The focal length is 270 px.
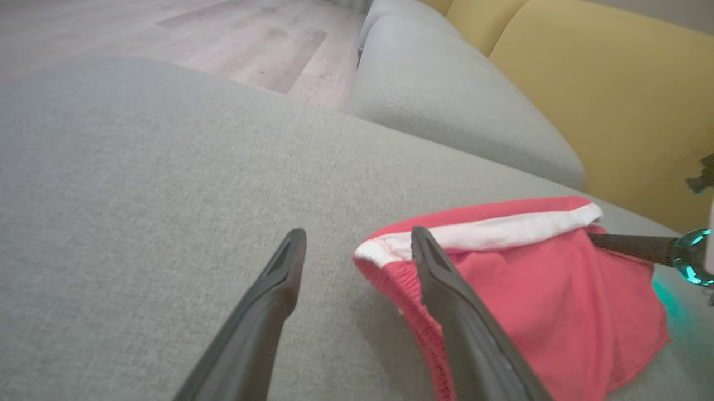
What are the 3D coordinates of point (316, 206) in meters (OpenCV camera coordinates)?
(-0.032, -0.005, 0.210)

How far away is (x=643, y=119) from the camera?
0.58 m

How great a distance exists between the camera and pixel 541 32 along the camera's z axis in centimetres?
102.3

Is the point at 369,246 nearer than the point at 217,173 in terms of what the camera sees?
Yes

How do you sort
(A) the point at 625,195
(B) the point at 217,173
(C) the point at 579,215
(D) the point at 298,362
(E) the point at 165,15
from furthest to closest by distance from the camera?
(E) the point at 165,15, (A) the point at 625,195, (C) the point at 579,215, (B) the point at 217,173, (D) the point at 298,362

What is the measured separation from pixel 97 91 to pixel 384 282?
1.039 ft

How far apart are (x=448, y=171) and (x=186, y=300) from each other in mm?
275

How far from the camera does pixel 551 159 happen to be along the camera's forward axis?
0.60 m

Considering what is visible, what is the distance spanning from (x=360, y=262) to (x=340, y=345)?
46mm

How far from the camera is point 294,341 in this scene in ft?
0.47

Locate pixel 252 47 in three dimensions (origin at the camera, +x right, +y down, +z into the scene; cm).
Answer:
(-54.6, -86.3, 139.8)

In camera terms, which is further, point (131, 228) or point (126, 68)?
point (126, 68)

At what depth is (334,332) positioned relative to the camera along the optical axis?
0.15 metres

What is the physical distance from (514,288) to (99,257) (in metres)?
0.25

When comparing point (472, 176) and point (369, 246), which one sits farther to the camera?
point (472, 176)

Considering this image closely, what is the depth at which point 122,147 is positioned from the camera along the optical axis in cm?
20.0

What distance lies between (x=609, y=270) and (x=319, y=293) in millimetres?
274

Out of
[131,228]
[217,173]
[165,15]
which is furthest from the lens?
[165,15]

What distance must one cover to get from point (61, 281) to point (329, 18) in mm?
2905

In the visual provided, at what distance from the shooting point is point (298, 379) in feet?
0.43

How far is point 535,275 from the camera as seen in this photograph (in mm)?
202

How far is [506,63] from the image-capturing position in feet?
3.91

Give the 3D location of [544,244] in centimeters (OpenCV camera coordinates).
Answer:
(16.6, 2.9, 23.8)
